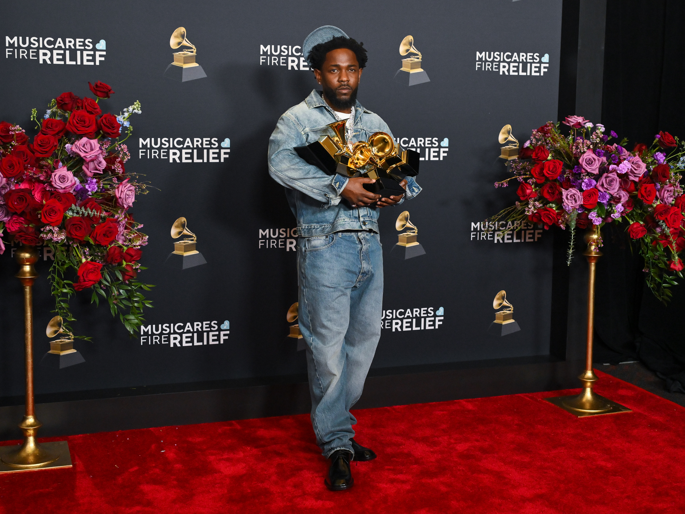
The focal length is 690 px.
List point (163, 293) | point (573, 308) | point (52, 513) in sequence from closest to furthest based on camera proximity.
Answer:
1. point (52, 513)
2. point (163, 293)
3. point (573, 308)

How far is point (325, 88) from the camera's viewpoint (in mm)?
2816

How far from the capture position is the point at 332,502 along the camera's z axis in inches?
103

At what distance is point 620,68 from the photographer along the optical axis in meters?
4.60

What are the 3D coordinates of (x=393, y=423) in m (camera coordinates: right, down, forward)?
(0.26, 0.84, 3.47)

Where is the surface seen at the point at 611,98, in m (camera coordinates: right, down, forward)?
(1.81, -1.06, 4.65)

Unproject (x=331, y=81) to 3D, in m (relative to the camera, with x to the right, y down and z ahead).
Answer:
(-0.04, -0.70, 2.76)

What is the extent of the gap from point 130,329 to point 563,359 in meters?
2.53

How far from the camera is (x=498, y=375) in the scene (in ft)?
13.1

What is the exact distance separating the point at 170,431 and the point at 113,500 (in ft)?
2.34

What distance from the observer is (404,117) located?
3.77 metres

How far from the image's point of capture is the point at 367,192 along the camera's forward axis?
2.65m

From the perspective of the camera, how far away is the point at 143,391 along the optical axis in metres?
3.39

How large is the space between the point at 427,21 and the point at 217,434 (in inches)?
95.7

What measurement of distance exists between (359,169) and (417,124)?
1.22m

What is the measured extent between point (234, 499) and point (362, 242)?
3.69 ft

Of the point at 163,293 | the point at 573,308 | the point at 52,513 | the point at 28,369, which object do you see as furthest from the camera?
the point at 573,308

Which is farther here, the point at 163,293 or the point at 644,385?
the point at 644,385

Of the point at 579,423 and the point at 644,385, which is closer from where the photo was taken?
the point at 579,423

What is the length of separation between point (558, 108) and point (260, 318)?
2154 mm

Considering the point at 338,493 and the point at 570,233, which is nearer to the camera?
the point at 338,493

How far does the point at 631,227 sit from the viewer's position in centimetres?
352

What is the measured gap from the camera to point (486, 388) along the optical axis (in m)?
3.96
